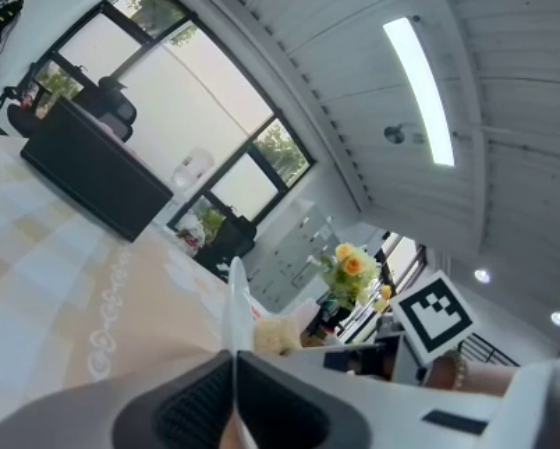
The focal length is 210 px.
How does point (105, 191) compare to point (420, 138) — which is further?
point (420, 138)

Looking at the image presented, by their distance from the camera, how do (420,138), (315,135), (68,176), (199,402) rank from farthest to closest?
(315,135) > (420,138) > (68,176) > (199,402)

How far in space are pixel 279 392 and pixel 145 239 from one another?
33.9cm

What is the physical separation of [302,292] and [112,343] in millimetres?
2857

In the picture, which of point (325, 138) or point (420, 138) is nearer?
point (420, 138)

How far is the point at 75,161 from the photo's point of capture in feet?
0.611

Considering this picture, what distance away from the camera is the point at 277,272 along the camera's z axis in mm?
2531

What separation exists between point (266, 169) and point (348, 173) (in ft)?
3.932

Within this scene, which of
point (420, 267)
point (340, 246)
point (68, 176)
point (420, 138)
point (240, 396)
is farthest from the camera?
point (420, 267)

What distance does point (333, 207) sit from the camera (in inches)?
126.32

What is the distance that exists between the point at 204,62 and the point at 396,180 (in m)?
2.824

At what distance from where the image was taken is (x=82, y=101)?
1137 millimetres

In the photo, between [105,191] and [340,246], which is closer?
[105,191]

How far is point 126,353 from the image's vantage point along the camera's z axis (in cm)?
10.1

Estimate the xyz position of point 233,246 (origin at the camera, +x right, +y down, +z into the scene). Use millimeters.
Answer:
(-524, 242, 2328)

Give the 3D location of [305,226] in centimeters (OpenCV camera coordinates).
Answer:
(31.1, 2.3, 256.9)

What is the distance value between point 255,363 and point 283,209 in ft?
8.922

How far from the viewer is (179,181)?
75.17 inches

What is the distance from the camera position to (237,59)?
232.5cm

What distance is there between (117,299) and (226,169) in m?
2.625

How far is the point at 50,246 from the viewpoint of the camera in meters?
0.110

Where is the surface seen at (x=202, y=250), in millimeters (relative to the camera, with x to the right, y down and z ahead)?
(-814, 268, 2108)

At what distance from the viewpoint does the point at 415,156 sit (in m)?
2.251
